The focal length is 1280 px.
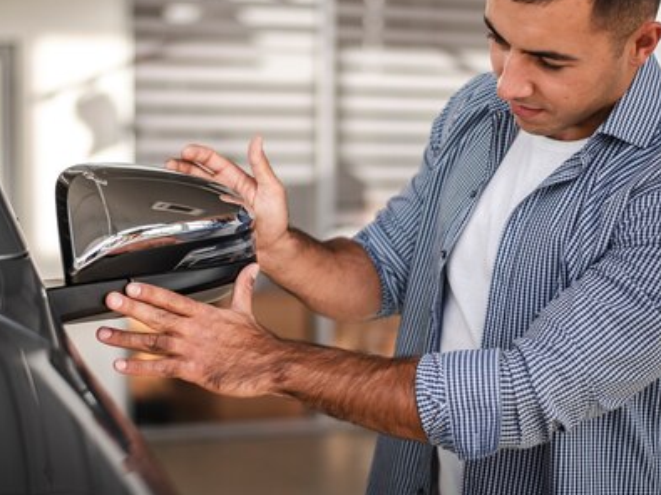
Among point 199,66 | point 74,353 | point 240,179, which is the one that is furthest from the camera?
point 199,66

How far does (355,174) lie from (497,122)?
531 centimetres

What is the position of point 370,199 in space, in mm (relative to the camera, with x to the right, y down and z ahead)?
(228, -271, 7283)

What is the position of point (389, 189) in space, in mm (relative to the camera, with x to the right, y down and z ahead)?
(333, -329, 7312)

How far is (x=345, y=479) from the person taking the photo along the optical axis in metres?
6.08

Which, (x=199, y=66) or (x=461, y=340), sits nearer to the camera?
(x=461, y=340)

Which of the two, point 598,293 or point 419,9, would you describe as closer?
point 598,293

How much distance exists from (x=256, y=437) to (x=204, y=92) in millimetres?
1889

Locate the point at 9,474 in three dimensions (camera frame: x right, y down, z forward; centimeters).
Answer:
(-25, 17, 98)

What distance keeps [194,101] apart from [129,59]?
1.39 ft

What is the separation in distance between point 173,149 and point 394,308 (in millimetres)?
4812

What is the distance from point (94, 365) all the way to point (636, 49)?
5.13 metres

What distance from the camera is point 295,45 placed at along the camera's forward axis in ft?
23.0

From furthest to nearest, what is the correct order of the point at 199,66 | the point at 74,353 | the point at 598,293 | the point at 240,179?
1. the point at 199,66
2. the point at 240,179
3. the point at 598,293
4. the point at 74,353

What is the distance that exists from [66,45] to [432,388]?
531cm

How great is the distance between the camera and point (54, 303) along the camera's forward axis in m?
1.15

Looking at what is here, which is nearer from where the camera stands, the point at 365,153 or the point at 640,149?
the point at 640,149

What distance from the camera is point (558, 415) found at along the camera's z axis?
1.56m

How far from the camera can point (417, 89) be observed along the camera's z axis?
7278 millimetres

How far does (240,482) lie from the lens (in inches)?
237

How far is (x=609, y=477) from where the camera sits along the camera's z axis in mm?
1717

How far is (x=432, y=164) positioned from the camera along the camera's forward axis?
82.1 inches

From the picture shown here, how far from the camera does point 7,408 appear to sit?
1.00m
